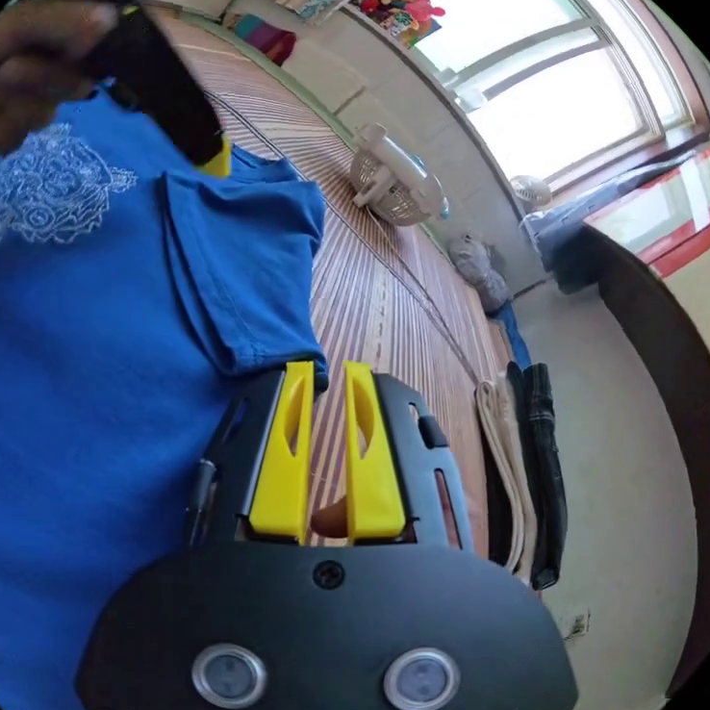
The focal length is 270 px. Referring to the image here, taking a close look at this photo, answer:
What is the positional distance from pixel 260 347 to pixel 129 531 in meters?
0.168

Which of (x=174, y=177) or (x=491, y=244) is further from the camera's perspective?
(x=491, y=244)

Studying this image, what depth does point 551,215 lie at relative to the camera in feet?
4.435

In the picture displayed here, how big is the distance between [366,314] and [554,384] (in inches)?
69.82

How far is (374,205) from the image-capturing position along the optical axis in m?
0.775

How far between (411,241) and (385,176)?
0.341m

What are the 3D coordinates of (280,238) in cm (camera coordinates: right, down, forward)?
(-8.7, -14.2, 29.9)

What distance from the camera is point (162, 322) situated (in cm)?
16.9

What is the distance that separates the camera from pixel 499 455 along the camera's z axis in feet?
1.871

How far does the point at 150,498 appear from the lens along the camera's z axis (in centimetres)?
11.9

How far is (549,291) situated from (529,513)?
83.47 inches

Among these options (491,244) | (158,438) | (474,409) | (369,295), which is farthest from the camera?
(491,244)

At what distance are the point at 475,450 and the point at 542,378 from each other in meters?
0.243

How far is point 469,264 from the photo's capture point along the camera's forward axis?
1.625 meters

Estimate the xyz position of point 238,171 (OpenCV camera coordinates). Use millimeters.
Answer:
(-162, -269, 316)

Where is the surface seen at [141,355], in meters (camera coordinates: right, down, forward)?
(-0.146, -0.001, 0.149)

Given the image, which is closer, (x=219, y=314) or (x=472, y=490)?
(x=219, y=314)

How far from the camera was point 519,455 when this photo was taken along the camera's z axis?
0.536 meters

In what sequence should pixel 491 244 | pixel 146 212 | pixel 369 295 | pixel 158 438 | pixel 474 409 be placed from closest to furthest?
pixel 158 438 < pixel 146 212 < pixel 369 295 < pixel 474 409 < pixel 491 244

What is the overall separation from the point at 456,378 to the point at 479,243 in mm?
1508

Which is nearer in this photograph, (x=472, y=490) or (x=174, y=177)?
(x=174, y=177)

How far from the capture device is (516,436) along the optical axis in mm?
565

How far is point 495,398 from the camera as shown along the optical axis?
0.654m
